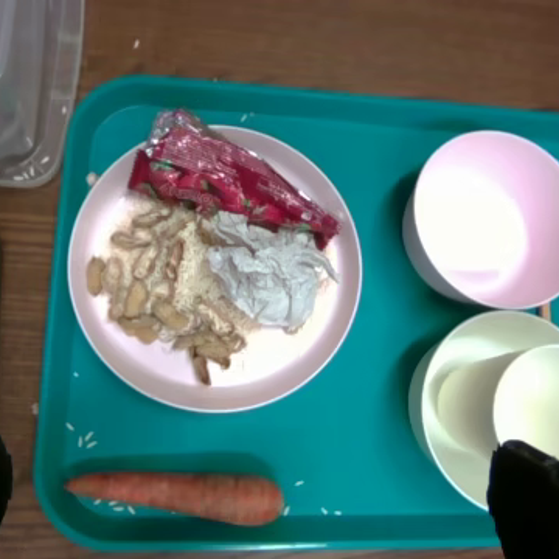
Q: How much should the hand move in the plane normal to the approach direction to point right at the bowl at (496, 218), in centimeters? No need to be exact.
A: The gripper should go 18 centimeters to the right and 5 centimeters down.
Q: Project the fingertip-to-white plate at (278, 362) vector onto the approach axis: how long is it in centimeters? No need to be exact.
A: 20 centimeters ahead.
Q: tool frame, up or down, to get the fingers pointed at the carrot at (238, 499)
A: Move the gripper down.
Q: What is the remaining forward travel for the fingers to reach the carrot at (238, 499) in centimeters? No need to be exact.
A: 14 centimeters or so.
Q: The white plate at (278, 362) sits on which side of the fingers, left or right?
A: Going by the photo, right.
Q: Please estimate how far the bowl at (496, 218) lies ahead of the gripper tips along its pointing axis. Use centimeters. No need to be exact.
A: I'd say 28 centimeters.
